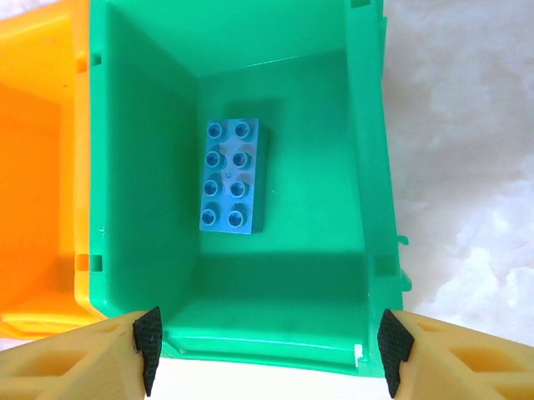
teleop check: sideways distance from claw to the orange bin at [45, 142]? A rough figure will do. Left 6 in.
How far ahead along the tool axis is the orange bin at [45, 142] from the TCP? A rough figure will do. 7 in.
left or right of the gripper, the green bin at [295, 293]? Right.
How far in front of the tool tip does the green bin at [295, 293] sit along the gripper's pointing direction, ignoring sideways offset? A rough figure will do. 3 in.
